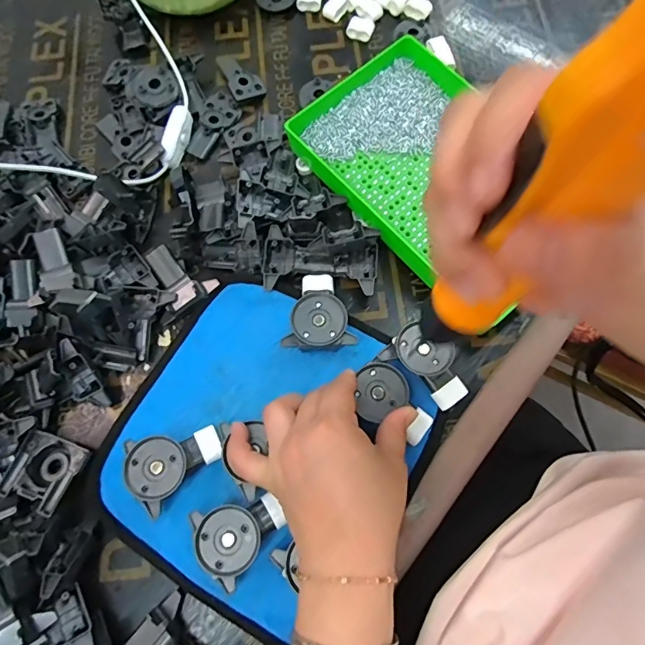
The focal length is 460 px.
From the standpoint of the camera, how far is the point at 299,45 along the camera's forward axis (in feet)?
1.56

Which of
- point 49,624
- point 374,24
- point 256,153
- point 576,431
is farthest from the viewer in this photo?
point 576,431

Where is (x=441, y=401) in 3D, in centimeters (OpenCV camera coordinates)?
(9.0, 6.0, 34.6)

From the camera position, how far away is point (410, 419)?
12.58 inches

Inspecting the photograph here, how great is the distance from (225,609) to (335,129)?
1.282ft

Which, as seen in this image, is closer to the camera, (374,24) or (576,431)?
(374,24)

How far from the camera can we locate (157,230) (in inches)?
16.66

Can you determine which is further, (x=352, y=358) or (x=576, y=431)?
(x=576, y=431)

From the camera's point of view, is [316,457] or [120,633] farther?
[120,633]

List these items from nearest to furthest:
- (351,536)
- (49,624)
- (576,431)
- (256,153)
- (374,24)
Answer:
(351,536) < (49,624) < (256,153) < (374,24) < (576,431)

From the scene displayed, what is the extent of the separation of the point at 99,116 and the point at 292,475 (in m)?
0.40

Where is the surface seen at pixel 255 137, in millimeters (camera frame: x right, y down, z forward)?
(-63, -174, 429)

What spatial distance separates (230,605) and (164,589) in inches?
2.03

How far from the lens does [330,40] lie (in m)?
0.48

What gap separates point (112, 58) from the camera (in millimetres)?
482

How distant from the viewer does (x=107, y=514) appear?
331mm

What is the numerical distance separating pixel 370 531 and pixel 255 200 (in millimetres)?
274

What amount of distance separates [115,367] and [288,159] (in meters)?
0.23

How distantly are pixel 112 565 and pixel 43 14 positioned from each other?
564 millimetres

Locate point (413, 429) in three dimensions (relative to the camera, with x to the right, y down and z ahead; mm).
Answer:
(68, 79, 339)

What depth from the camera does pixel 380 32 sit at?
1.558 feet

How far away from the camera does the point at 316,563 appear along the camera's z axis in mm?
250

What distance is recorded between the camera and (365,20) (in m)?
0.47
